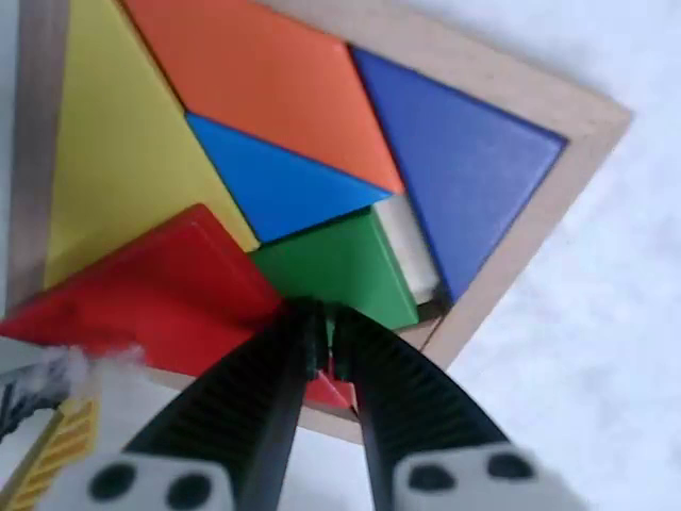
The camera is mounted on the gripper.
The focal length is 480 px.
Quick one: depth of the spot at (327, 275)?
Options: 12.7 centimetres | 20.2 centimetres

12.7 centimetres

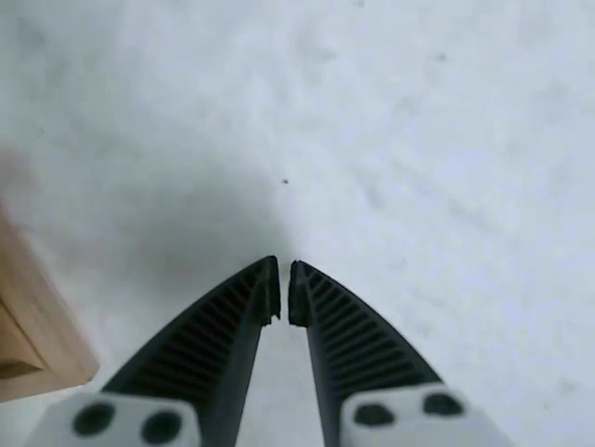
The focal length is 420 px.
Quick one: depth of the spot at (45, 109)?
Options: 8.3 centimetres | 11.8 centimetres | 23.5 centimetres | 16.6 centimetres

11.8 centimetres

